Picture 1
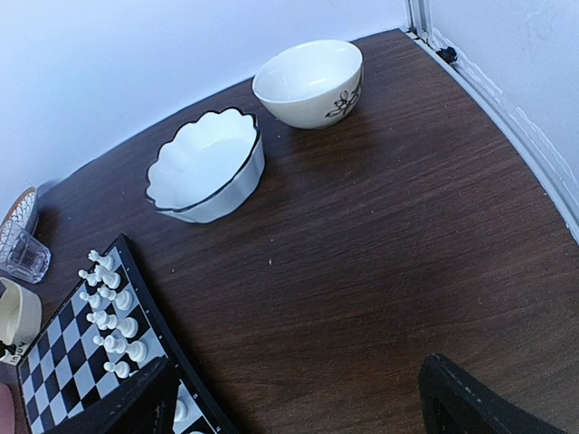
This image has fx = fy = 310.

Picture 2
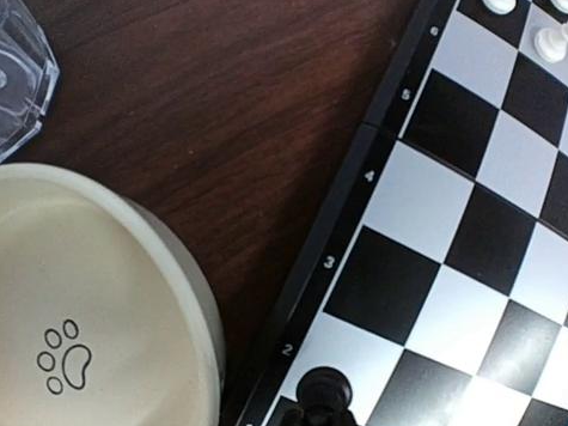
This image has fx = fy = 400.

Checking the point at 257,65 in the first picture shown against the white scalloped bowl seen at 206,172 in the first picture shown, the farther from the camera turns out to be the point at 257,65 in the first picture shown.
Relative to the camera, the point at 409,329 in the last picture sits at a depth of 13 cm.
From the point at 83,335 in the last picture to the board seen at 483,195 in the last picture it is 15 cm.
